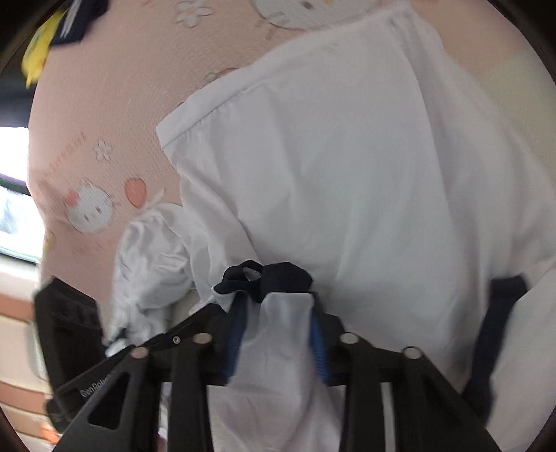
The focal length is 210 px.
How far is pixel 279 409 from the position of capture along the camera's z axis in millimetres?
93

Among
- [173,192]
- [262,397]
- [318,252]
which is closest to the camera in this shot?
[262,397]

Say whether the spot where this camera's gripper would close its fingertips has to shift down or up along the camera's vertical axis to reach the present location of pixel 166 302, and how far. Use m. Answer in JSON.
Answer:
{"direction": "down", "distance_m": 0.033}

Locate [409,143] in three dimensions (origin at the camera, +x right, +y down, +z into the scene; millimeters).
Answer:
(80, -58, 103)

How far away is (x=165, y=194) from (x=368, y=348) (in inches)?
13.36

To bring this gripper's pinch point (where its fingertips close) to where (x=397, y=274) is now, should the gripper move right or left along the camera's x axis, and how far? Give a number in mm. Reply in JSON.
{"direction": "right", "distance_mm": 62}

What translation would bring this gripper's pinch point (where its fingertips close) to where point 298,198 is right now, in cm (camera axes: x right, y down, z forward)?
(1.4, -6.6, 2.1)

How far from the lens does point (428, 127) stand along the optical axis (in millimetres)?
91

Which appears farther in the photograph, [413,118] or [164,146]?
[164,146]

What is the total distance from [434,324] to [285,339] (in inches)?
3.08

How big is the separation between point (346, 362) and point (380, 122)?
145mm

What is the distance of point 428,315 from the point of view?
0.08 meters

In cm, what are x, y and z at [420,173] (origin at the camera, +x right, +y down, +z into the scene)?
(8.0, -3.7, 9.6)

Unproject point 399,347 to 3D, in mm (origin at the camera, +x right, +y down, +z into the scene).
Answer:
(63, 56, 88)

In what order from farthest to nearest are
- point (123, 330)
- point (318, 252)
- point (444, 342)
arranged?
point (123, 330)
point (318, 252)
point (444, 342)

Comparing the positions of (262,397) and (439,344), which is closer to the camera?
(439,344)

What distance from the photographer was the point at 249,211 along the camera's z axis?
0.573 feet

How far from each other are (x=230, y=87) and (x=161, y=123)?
11.0 centimetres

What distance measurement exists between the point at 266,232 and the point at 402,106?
0.14 m

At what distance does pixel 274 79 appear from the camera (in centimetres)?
18.2

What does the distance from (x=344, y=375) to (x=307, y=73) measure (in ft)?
0.78

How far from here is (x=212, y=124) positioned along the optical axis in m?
0.22

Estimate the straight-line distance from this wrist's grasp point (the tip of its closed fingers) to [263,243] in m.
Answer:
0.05

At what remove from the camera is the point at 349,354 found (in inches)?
2.76

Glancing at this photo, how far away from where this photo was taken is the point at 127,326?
8.31 inches

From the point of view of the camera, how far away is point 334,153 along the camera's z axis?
0.459 ft

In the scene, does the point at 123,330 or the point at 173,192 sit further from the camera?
the point at 173,192
